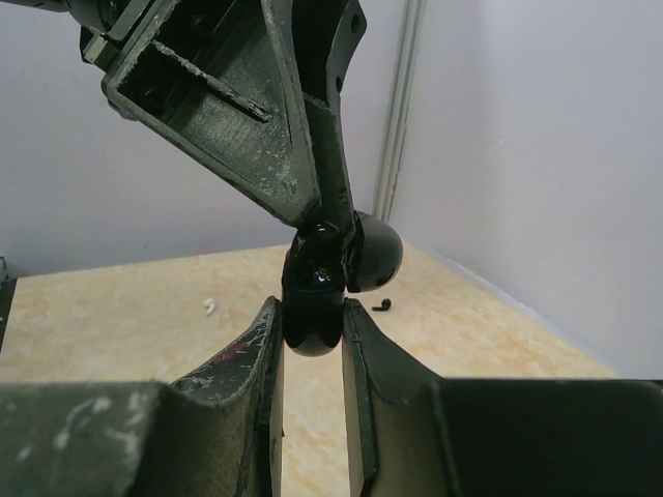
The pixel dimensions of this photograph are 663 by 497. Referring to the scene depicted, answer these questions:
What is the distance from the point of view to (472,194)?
0.75 meters

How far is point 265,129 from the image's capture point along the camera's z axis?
0.12m

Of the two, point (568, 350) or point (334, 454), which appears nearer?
point (334, 454)

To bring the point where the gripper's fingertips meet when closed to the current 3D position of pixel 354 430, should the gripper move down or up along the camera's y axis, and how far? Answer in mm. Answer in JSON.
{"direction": "down", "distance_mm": 24}

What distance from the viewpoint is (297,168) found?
0.12 m

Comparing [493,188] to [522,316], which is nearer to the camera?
[522,316]

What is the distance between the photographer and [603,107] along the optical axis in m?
0.54

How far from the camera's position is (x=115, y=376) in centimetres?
44.6

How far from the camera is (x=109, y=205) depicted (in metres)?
0.69

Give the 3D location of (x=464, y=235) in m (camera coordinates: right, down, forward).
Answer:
(0.257, -0.032, 0.783)

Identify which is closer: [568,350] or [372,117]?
[568,350]

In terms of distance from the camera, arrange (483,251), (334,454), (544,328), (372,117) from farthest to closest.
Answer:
(372,117), (483,251), (544,328), (334,454)

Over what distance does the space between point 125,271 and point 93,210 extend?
12.7 cm

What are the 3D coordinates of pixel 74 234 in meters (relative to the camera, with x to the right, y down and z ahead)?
(-0.435, -0.029, 0.680)

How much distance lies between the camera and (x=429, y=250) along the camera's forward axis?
0.86 meters

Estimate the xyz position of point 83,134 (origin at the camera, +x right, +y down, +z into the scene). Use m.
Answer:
(-0.387, -0.184, 0.627)

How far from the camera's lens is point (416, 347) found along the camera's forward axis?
0.55 metres

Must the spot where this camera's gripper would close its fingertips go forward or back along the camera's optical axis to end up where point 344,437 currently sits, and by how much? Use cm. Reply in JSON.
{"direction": "forward", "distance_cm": 25.7}

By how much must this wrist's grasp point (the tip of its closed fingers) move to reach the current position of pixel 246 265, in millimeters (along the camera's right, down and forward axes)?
(-146, 4, 563)

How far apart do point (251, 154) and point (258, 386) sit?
0.07 m

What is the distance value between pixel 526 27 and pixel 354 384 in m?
0.70

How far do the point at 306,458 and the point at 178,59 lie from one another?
358mm

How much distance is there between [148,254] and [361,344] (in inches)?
29.11

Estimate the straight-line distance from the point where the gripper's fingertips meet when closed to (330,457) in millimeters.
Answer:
292

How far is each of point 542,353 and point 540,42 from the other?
45.7 centimetres

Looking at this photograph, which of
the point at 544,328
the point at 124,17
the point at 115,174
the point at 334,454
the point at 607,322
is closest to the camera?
the point at 124,17

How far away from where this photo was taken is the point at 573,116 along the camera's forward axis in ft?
1.88
